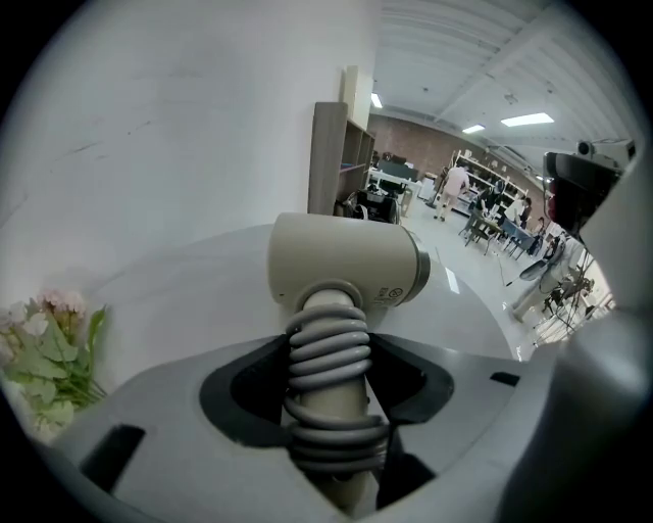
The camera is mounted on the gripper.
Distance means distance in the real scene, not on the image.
What distance is there between the spot at (x=255, y=152) and the spot at (x=451, y=222)? A rough figure will do. 473 cm
Tell me: the spot at (x=437, y=256) or the spot at (x=332, y=372), which is nearer the camera? The spot at (x=332, y=372)
Estimate the real-world distance between the spot at (x=437, y=256) and the spot at (x=332, y=372). A rough figure will do. 274 cm
From the camera, how far is the spot at (x=200, y=156)? A rough figure will do. 22 cm
So how far away from us is the spot at (x=451, y=222) in this picture? A rough figure will do. 340 cm
I want to know how far the spot at (x=244, y=206) is from the camera. A rough figure will do. 39 cm
Camera distance of the spot at (x=200, y=222)? A rough figure will do. 28 cm
The spot at (x=255, y=152) is how far from the camera? A rough figure will do. 35 cm
